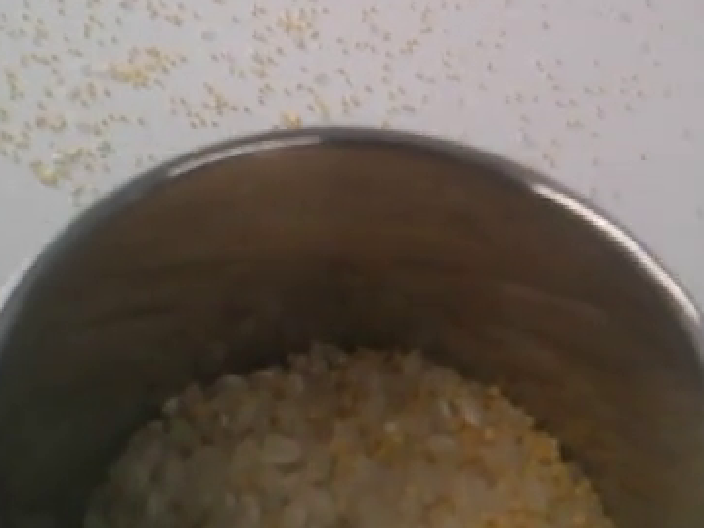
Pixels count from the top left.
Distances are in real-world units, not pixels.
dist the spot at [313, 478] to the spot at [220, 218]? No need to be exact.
0.03 m
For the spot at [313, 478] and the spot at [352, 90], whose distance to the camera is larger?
the spot at [352, 90]
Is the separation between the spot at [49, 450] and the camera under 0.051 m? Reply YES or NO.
NO
